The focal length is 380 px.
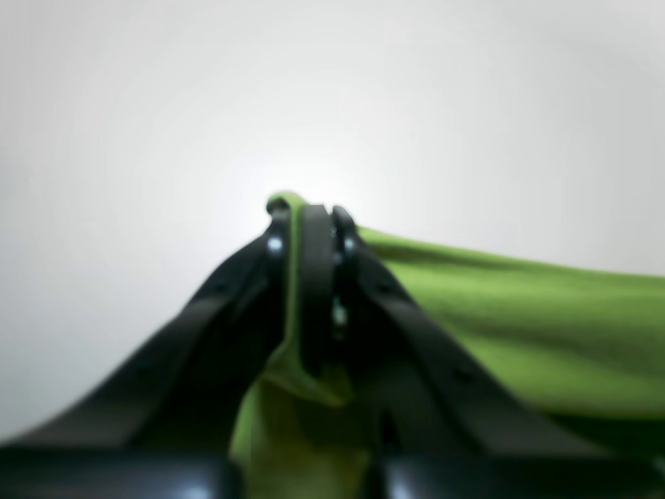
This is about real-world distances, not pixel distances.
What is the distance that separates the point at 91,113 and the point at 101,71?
34 millimetres

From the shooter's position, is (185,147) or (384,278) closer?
(384,278)

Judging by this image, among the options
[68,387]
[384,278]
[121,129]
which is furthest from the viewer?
[121,129]

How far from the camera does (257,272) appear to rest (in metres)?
0.094

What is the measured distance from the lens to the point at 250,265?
0.093 m

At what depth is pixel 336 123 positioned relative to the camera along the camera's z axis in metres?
0.211

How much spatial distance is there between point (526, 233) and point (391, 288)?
123 mm

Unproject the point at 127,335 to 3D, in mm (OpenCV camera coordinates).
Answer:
(-92, 39, 160)

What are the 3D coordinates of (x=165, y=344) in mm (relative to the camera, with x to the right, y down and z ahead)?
(-31, 17, 66)

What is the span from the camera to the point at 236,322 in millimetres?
80

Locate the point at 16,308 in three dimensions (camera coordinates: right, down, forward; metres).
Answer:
(-0.148, 0.028, 0.163)

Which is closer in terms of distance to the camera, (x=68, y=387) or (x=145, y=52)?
(x=68, y=387)

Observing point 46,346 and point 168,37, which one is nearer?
point 46,346

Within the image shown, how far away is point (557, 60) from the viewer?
233 mm

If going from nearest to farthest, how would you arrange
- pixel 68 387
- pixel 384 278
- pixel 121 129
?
pixel 384 278
pixel 68 387
pixel 121 129

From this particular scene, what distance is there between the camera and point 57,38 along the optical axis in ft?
0.774

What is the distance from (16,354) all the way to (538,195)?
25.6 centimetres

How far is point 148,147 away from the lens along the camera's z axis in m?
0.202

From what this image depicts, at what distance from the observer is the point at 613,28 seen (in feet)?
0.804

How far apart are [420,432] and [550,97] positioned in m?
0.221

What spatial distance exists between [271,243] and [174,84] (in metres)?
0.173

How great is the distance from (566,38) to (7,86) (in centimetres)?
34.7

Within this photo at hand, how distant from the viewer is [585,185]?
198 millimetres
